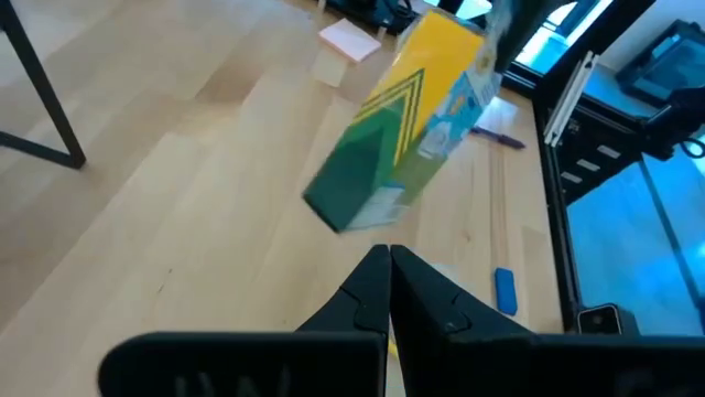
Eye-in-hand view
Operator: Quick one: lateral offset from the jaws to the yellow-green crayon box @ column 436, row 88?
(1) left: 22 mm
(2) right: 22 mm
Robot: 2
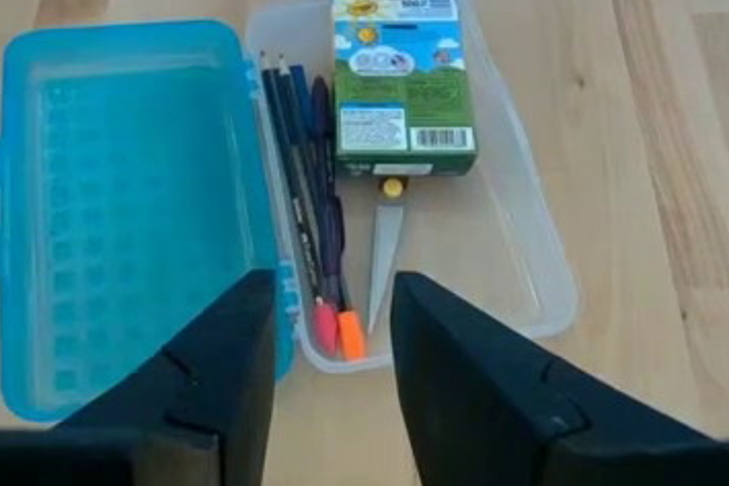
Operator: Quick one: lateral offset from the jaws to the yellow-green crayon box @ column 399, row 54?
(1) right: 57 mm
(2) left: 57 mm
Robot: 1
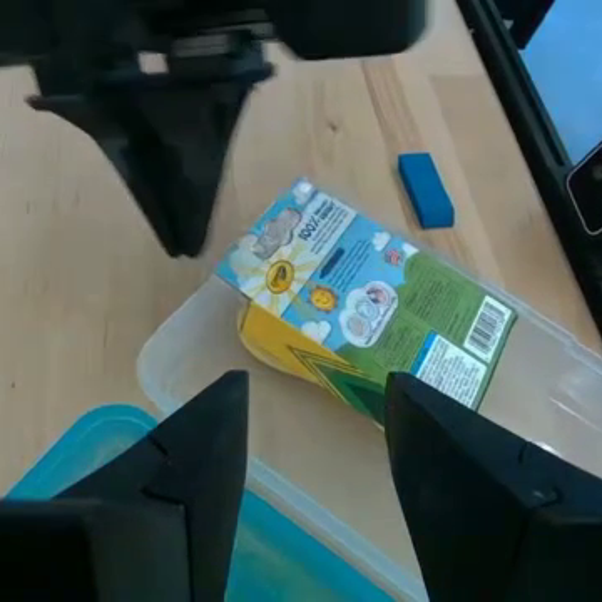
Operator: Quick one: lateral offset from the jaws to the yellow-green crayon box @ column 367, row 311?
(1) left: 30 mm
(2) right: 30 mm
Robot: 2
